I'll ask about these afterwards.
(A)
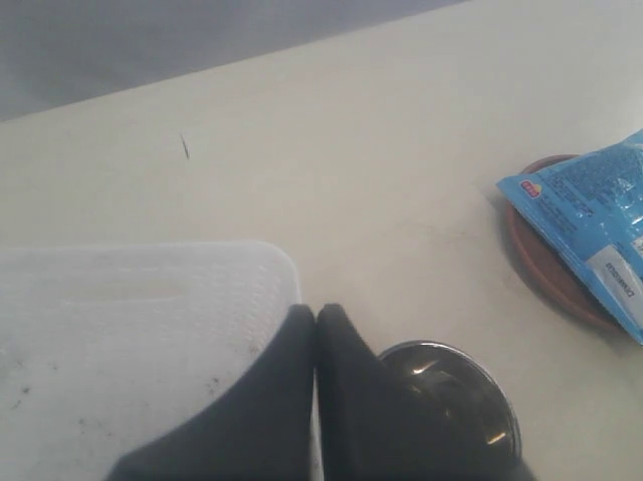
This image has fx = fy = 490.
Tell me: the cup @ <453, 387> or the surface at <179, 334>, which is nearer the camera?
the cup @ <453, 387>
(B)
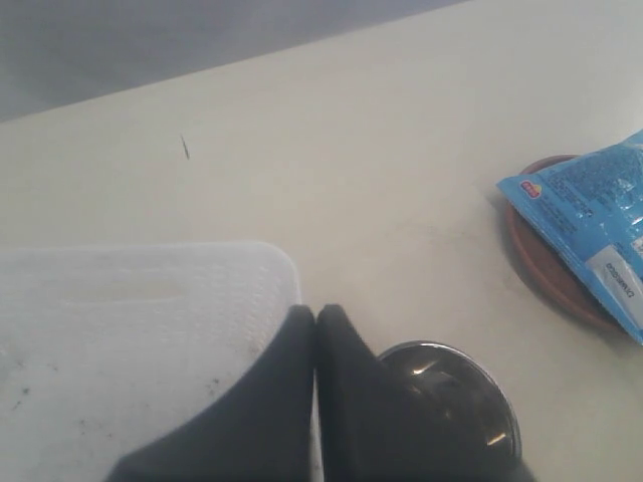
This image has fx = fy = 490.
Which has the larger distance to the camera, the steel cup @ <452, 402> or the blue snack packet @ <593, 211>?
the blue snack packet
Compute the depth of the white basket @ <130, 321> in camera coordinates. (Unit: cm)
approx. 24.6 cm
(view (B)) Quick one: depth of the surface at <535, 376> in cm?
approx. 29.4 cm
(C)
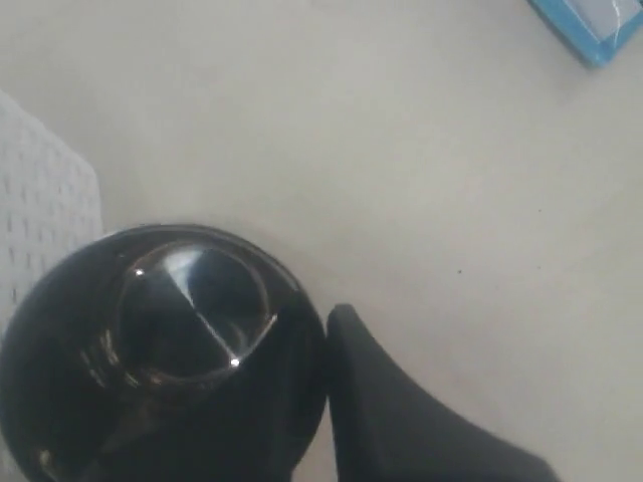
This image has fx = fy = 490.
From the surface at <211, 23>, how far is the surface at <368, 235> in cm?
approx. 10.8 cm
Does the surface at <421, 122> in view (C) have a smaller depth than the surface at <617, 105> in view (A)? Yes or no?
yes
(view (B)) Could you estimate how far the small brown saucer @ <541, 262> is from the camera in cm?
approx. 32.6 cm
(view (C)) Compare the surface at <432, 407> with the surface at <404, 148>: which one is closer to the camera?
the surface at <432, 407>
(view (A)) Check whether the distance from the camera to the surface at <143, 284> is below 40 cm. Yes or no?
yes
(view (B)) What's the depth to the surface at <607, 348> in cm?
approx. 31.2 cm
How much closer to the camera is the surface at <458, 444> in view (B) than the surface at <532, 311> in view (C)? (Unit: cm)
12.3 cm
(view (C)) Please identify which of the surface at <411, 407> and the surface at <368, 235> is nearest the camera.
the surface at <411, 407>
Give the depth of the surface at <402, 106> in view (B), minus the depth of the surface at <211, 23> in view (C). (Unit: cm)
21.2 cm
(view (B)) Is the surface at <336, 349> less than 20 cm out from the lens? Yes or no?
yes
